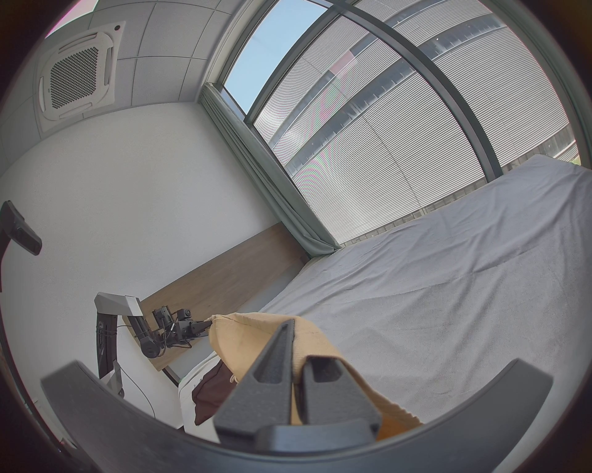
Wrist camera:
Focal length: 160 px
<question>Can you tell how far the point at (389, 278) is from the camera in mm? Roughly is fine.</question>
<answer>547 millimeters</answer>
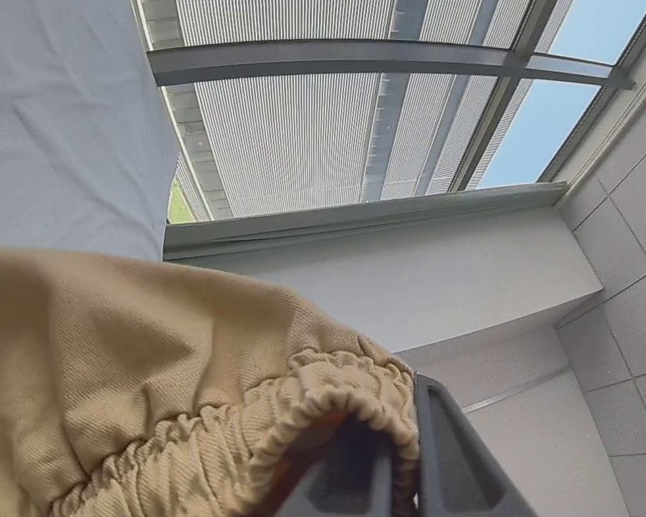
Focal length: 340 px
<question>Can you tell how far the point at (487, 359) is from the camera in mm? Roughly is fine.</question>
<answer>2488 millimeters</answer>
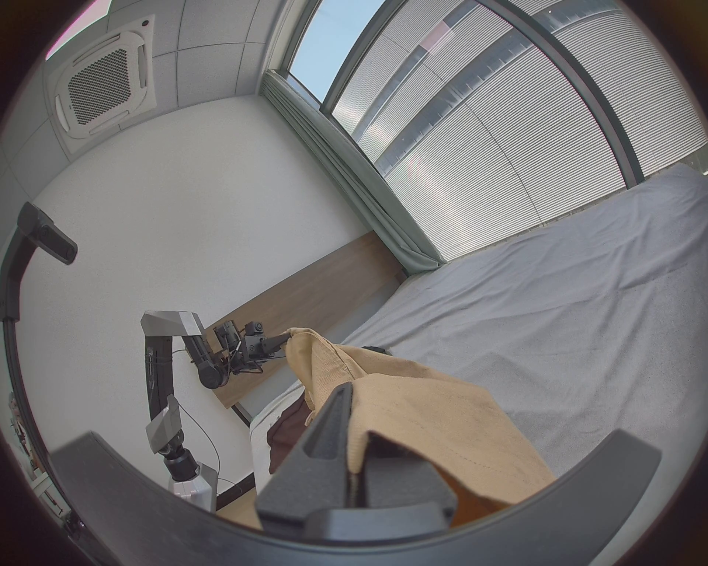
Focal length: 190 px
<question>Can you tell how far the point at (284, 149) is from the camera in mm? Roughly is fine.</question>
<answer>1375 millimeters</answer>
